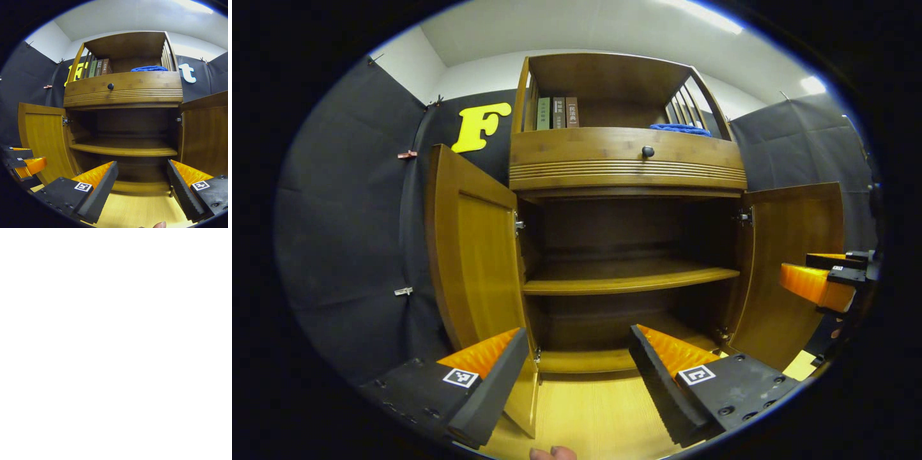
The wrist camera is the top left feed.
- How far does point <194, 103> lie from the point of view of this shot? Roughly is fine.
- Looks like 22 cm.
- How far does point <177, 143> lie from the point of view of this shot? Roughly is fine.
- Looks like 35 cm.
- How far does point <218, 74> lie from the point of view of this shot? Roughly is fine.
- Looks like 58 cm.
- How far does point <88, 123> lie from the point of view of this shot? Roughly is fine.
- Looks like 67 cm.
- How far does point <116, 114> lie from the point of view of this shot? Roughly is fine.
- Looks like 74 cm.
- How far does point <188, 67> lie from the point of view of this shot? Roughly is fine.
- Looks like 81 cm.
